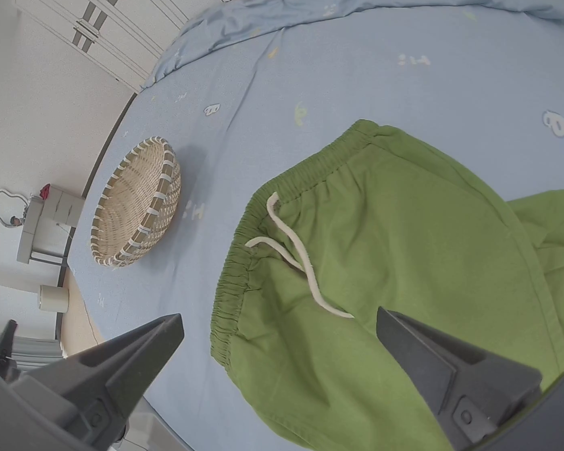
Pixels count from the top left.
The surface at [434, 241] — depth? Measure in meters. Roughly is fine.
~0.15 m.

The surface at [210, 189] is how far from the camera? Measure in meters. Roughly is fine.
~0.33 m.

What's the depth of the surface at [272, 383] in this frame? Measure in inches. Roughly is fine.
~7 in.

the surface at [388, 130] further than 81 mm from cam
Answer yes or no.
Yes.

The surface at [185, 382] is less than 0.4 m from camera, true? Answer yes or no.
Yes.

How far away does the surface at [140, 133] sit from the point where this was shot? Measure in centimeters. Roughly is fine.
~60 cm.

